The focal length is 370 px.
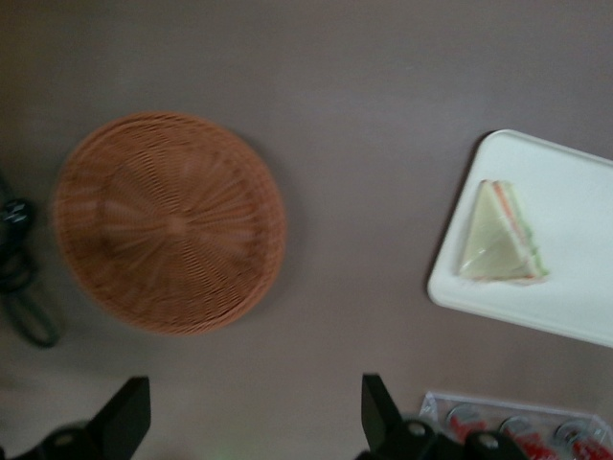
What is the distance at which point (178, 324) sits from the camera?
0.504 m

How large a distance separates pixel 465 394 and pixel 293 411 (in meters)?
0.284

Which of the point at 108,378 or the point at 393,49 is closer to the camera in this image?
the point at 393,49

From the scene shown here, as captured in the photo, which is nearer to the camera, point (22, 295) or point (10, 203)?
point (10, 203)

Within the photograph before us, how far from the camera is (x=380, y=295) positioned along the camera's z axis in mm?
564

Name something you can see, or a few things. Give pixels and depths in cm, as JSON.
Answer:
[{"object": "sandwich", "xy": [500, 235], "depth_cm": 54.3}, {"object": "basket", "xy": [169, 220], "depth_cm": 51.0}, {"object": "tray", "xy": [575, 287], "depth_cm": 56.9}, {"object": "bare counter", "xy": [354, 115], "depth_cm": 50.5}]

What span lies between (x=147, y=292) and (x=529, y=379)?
0.612 metres

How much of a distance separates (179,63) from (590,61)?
547mm

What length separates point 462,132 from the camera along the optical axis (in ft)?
1.685

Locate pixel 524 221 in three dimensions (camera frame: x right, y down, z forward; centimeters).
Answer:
(31.6, -1.9, 54.2)

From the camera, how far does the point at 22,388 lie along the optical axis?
57.7cm

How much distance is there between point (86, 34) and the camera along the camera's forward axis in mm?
471

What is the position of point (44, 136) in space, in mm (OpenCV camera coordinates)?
(-355, -132, 495)

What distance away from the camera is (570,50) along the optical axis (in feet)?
1.619

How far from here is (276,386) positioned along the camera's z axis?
592 mm

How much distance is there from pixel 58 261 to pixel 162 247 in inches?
6.29

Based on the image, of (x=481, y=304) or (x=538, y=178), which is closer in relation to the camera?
(x=538, y=178)

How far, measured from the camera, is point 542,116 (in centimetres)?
51.2
